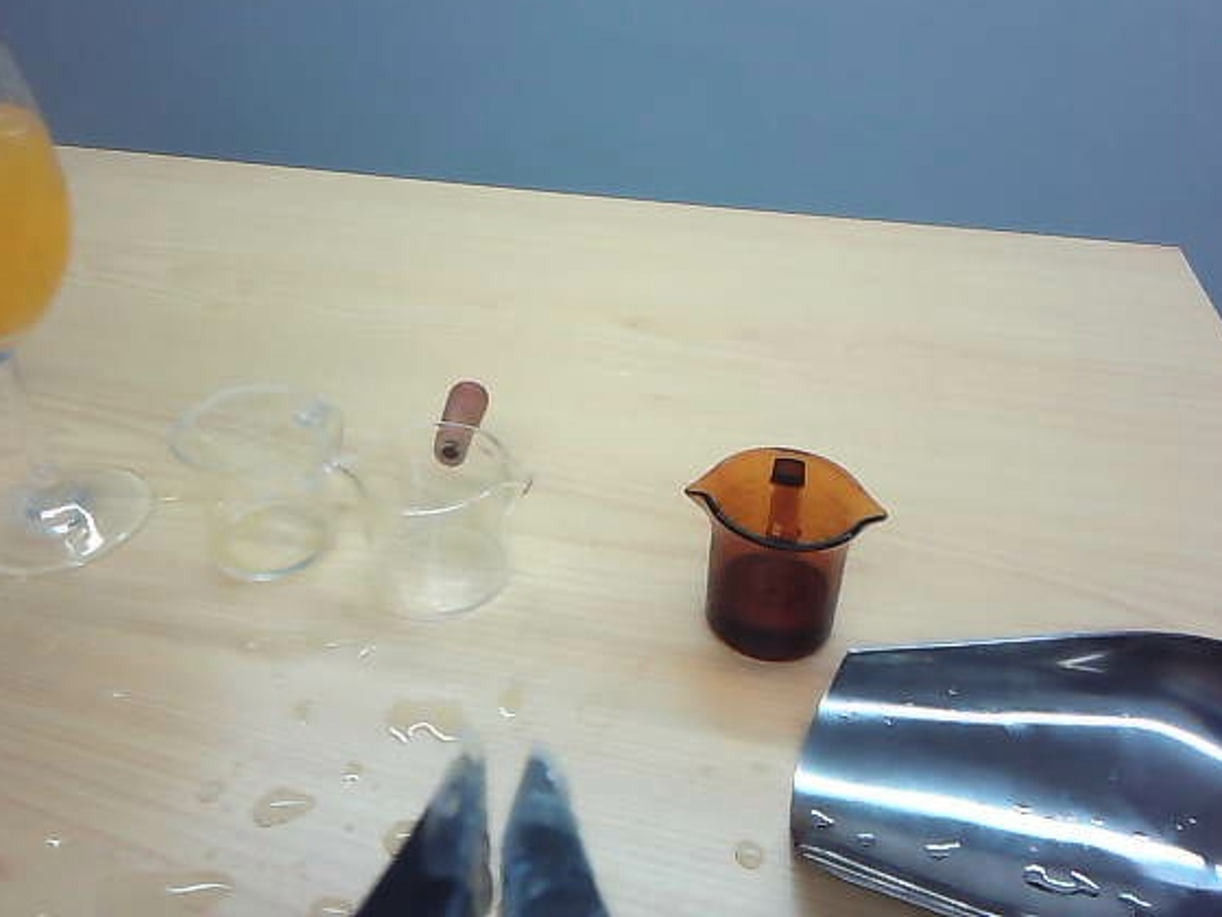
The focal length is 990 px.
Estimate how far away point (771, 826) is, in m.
0.320
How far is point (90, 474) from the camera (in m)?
0.466
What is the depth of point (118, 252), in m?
0.677
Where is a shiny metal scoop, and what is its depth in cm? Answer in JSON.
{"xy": [1096, 773], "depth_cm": 30.9}
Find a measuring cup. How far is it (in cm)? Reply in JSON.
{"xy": [262, 446], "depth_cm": 48.9}
